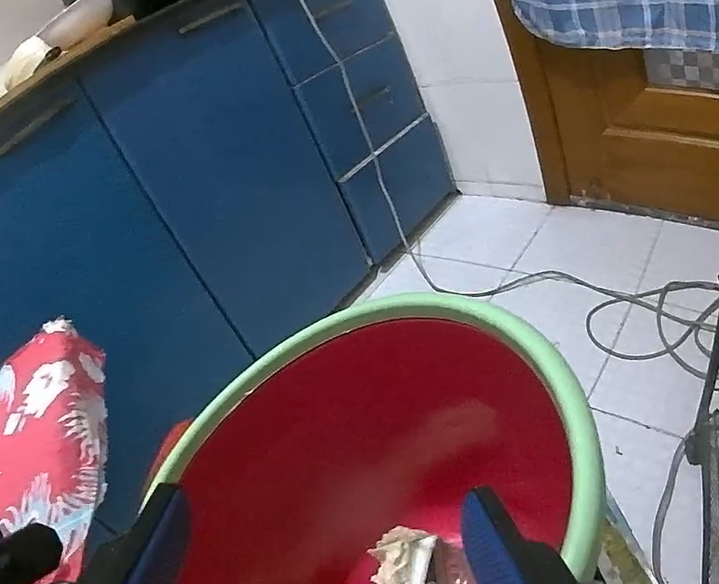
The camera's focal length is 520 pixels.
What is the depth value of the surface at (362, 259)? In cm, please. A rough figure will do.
125 centimeters.
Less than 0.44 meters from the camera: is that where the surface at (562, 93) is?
No.
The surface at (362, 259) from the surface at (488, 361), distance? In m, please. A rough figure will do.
0.98 meters.
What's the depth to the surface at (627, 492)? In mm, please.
649 millimeters.
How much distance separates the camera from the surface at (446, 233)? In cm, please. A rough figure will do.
135 centimeters.
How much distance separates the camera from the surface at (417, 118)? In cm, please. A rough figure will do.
131 centimeters.
